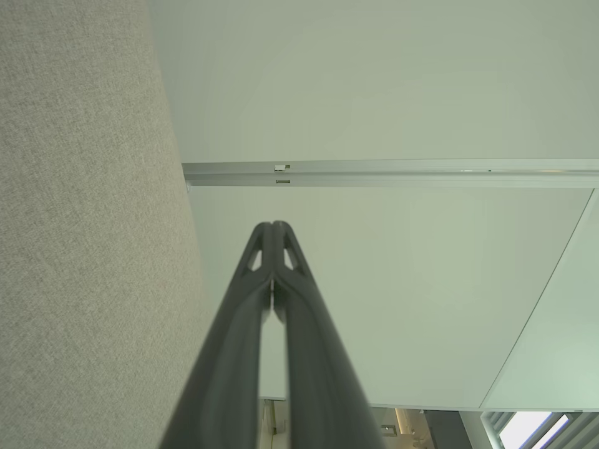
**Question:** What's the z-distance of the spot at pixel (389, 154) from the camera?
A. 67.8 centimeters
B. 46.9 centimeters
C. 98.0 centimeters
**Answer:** A.

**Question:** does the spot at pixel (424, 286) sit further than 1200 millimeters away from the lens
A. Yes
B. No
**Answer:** B.

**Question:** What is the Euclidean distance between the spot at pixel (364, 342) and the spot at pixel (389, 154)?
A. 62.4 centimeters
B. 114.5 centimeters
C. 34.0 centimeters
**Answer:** A.

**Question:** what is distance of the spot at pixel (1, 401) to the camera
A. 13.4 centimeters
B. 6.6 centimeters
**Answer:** A.

